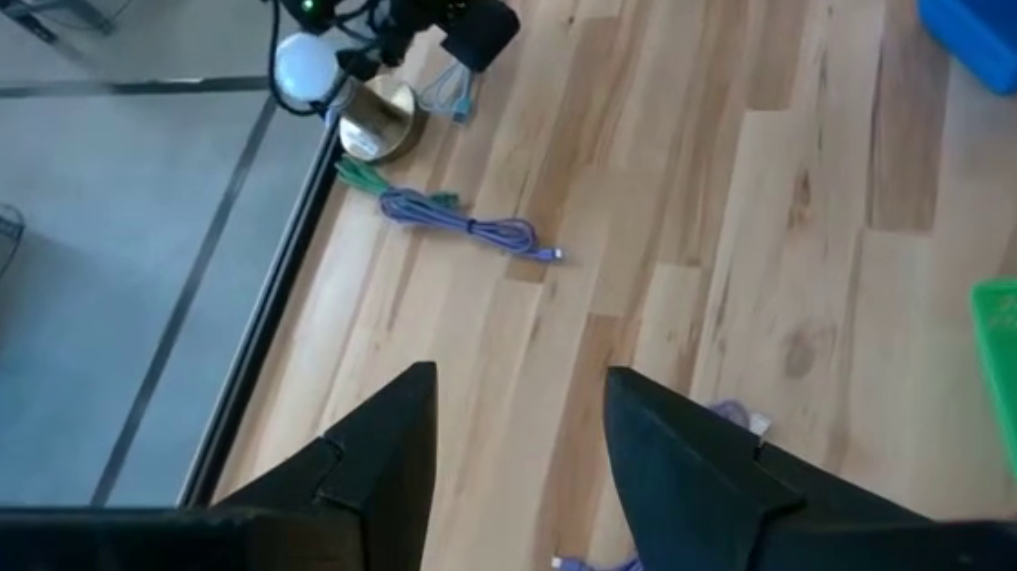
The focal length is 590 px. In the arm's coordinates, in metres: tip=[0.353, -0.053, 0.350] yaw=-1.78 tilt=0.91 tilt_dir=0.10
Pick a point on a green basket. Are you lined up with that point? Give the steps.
Green basket: at (1005, 300)
Spot straight below the gripper: (671, 559)
Gap right in the image ≈ 0.207 m
Gap up in the image ≈ 0.123 m
Image right, in the arm's axes = (cos(yaw), sin(yaw)) = (cos(-1.78), sin(-1.78)) = (-0.208, -0.978)
Image up, in the arm's axes = (-sin(yaw), cos(yaw)) = (0.978, -0.208)
Move = gap right × image right + gap up × image up = 0.207 × (-0.208, -0.978) + 0.123 × (0.978, -0.208) = (0.077, -0.228) m
Goal = tip + move = (0.353, -0.053) + (0.077, -0.228) = (0.430, -0.281) m
Distance to move = √(0.077² + (-0.228)²) = 0.241 m
Lined up (within 0.02 m)? 0.241 ≥ 0.02, so no
